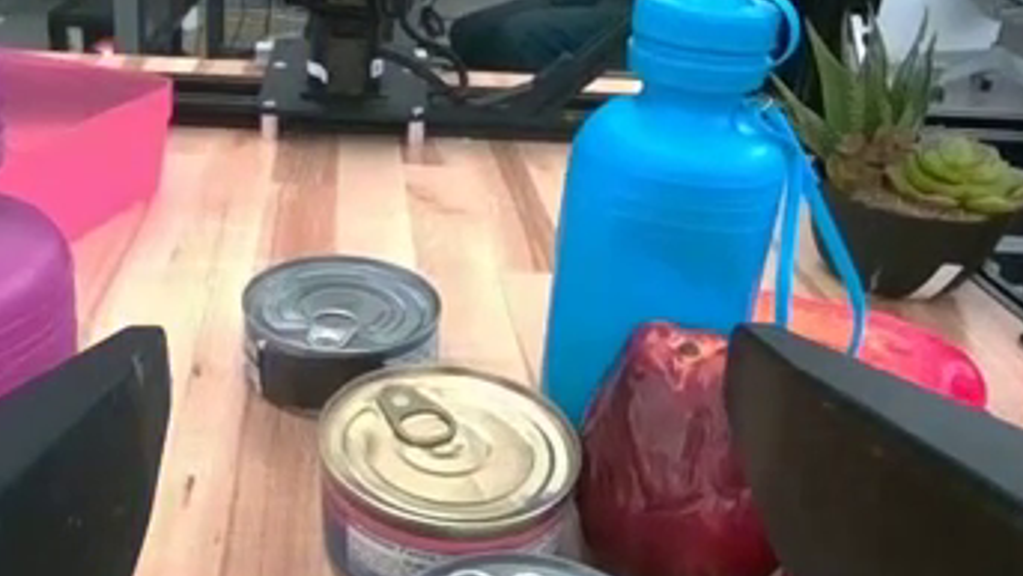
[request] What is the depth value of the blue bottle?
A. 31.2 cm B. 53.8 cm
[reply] A.
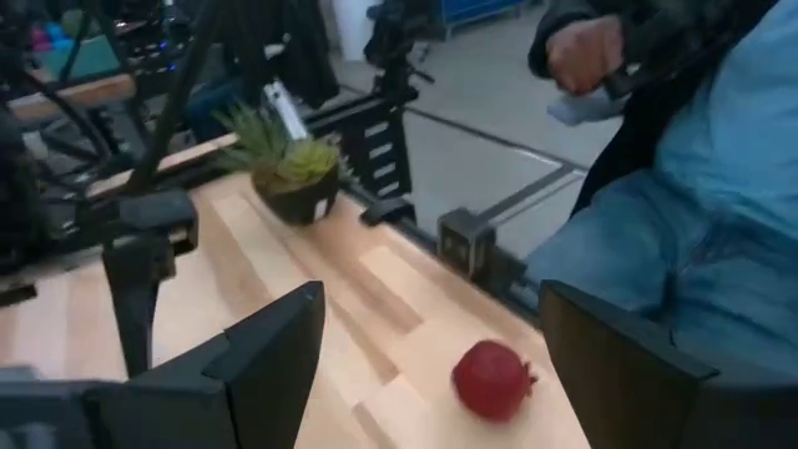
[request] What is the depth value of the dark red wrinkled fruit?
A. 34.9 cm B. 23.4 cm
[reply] B.
